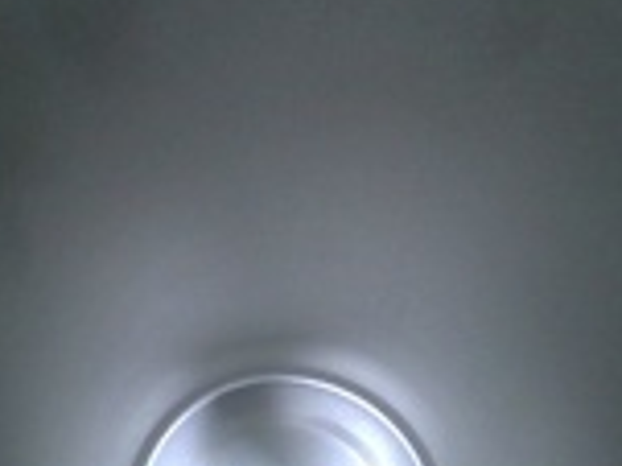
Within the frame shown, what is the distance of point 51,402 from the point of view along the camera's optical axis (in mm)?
106

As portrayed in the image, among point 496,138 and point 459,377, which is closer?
point 496,138

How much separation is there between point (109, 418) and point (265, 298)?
0.029 meters

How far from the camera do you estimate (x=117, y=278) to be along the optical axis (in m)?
0.114

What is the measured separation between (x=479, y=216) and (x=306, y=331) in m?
0.041

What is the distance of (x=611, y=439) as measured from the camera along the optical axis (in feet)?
0.312

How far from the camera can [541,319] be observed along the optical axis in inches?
4.13

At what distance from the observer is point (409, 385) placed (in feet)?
0.444

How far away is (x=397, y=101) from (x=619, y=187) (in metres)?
0.025

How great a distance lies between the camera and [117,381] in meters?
0.124

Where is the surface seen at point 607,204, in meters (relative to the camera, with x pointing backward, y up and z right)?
(-0.095, 0.003, 0.030)

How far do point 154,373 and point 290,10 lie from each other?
2.39 inches

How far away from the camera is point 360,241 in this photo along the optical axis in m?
0.123

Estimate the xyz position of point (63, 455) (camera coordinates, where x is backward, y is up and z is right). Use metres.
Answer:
(-0.111, -0.028, -0.031)

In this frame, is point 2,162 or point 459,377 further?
point 459,377

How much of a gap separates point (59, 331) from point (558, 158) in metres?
0.060

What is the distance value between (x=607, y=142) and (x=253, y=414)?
0.243 ft

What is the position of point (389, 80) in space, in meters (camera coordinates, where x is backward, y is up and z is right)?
(-0.101, 0.017, 0.008)

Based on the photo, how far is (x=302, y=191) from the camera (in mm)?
117

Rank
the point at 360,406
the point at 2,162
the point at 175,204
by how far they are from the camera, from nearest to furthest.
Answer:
the point at 2,162
the point at 175,204
the point at 360,406

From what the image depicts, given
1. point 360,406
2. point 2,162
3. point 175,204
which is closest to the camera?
point 2,162

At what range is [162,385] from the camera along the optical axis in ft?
0.442

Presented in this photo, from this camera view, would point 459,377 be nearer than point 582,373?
No
